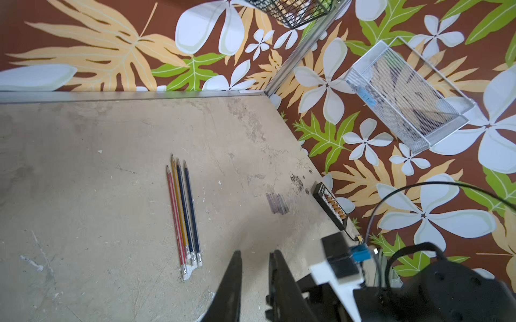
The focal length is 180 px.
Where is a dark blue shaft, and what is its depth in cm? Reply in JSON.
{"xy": [187, 176], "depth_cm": 35.9}
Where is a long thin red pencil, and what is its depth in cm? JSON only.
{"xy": [169, 173], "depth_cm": 34.1}
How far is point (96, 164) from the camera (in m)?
0.283
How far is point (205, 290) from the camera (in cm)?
28.8
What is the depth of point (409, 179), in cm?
57.3
